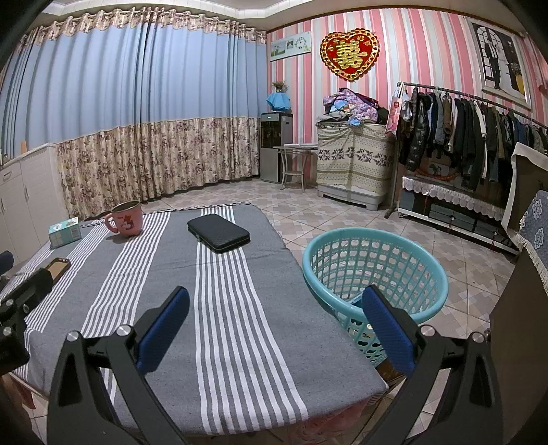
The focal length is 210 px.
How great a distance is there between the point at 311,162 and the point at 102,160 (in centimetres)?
253.5

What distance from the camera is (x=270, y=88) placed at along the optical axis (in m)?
2.817

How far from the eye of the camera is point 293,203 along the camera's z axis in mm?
2133

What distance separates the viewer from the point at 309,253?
0.326m

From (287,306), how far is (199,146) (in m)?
2.706

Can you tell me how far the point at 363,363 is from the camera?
0.159 metres

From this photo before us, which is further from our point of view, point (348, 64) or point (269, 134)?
point (269, 134)

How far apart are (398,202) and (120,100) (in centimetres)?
322.7

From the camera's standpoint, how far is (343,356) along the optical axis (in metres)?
0.170

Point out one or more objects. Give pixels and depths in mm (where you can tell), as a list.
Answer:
- clothes rack (480, 137)
- turquoise plastic basket (375, 270): 417 mm
- covered cabinet (355, 164): 1934 mm

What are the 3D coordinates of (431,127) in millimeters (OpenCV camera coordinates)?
(1306, -816, 1262)

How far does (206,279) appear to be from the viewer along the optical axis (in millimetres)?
297

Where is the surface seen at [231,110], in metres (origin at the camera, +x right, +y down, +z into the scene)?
(-0.603, -1.593, 2.594)

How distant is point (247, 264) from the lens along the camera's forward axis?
33.7 centimetres

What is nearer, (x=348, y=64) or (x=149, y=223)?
(x=149, y=223)

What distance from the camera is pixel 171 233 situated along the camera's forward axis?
433 millimetres

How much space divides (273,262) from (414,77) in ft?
8.282

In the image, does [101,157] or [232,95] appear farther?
[232,95]
